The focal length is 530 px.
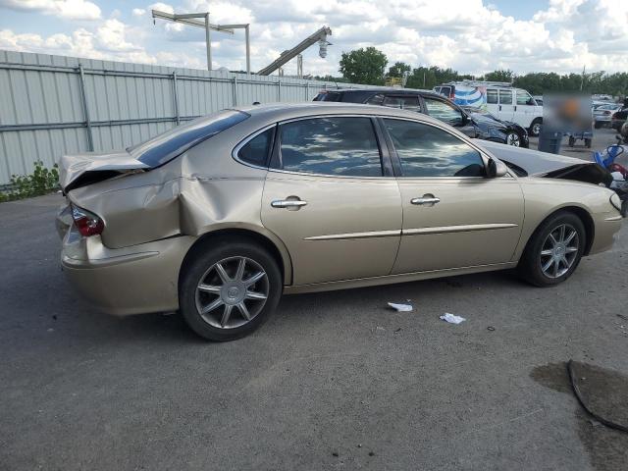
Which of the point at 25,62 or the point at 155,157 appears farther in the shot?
the point at 25,62

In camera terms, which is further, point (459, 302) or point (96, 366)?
point (459, 302)

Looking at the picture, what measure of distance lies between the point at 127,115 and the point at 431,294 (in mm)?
9294

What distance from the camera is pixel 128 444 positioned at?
265 centimetres

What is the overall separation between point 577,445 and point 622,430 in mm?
327

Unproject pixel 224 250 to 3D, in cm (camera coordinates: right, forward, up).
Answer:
(-60, 350, -10)

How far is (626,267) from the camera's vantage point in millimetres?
5633

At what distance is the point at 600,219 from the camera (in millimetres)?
4992

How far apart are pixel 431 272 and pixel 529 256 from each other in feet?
3.45

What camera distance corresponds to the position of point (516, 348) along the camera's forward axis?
3744mm

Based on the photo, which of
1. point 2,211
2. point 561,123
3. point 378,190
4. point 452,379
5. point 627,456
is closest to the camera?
point 627,456

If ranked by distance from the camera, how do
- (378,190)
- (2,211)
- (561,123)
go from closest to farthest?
(378,190), (2,211), (561,123)

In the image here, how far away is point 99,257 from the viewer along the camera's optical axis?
329cm

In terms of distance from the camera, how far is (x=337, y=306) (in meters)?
4.43

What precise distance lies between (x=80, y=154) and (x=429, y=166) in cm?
286

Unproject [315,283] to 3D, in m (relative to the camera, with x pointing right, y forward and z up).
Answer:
(0.01, 3.94, -0.36)

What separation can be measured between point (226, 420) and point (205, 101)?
1280cm

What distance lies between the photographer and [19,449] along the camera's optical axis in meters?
2.59

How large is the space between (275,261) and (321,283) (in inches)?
16.9

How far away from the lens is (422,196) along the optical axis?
13.4ft

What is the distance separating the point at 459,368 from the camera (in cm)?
345

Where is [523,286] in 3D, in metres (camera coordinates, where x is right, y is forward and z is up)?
(1.97, 4.96, -0.48)

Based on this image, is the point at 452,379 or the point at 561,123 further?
the point at 561,123
